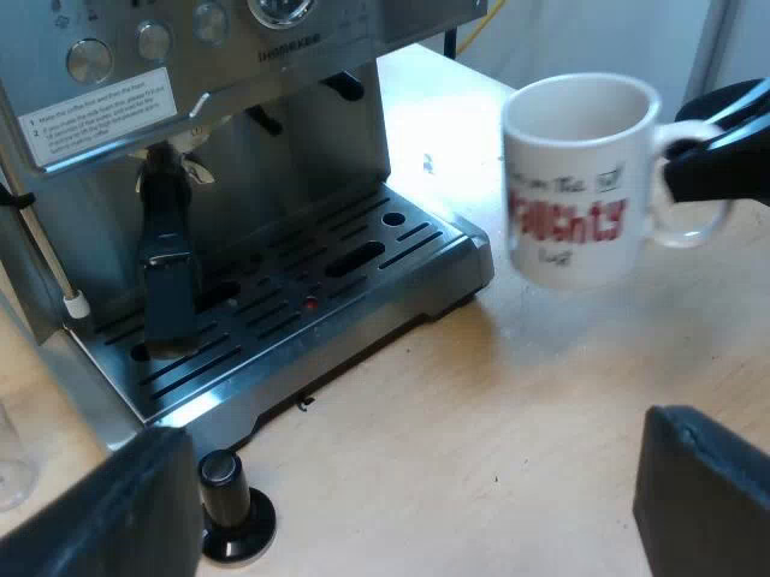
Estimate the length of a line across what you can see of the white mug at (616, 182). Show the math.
Physical span: about 11.1 cm
Endpoints: (611, 74), (622, 276)
Apparent span = sqrt((622 - 611)^2 + (276 - 74)^2) = 202 px
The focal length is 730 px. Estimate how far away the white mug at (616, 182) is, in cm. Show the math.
Distance = focal length * physical span / apparent span = 730 * 11.1 / 202 = 40.1 cm
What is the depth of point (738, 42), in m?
1.216
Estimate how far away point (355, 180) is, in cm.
62.0
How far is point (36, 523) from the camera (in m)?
0.086
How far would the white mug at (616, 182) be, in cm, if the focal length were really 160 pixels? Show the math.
Distance = focal length * physical span / apparent span = 160 * 11.1 / 202 = 8.8 cm
